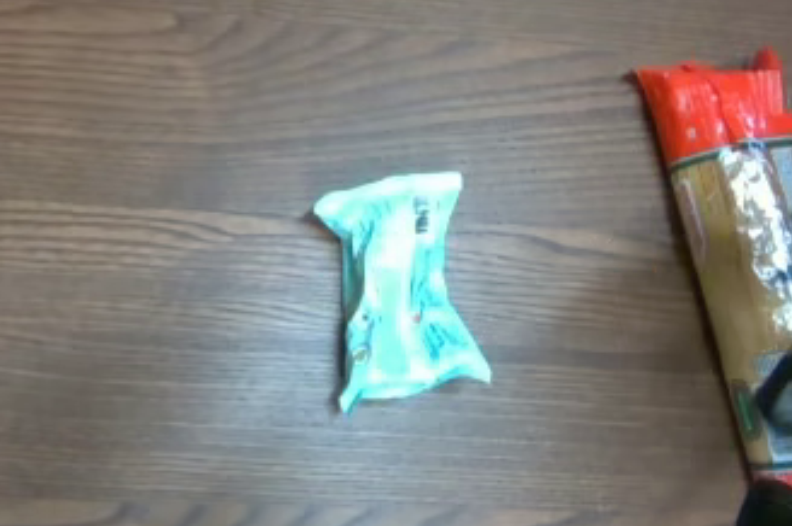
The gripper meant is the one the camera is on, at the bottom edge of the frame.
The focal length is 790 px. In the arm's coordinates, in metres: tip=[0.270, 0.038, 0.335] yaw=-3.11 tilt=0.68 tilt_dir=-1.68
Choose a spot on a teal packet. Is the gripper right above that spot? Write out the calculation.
Teal packet: pixel (414, 351)
Going straight down, the gripper lands at: (234, 443)
Error right in the picture ≈ 0.094 m
Error up in the picture ≈ 0.050 m
Picture right, in the arm's axes = (cos(yaw), sin(yaw)) = (cos(-3.11), sin(-3.11)) = (-1.000, -0.032)
Picture up, in the arm's axes = (-sin(yaw), cos(yaw)) = (0.032, -1.000)
Move = error right × picture right + error up × picture up = 0.094 × (-1.000, -0.032) + 0.050 × (0.032, -1.000) = (-0.092, -0.053) m
Target = tip + move = (0.270, 0.038) + (-0.092, -0.053) = (0.178, -0.015) m
Length of the move = √((-0.092)² + (-0.053)²) = 0.106 m
Lined up (within 0.02 m)? 0.106 ≥ 0.02, so no
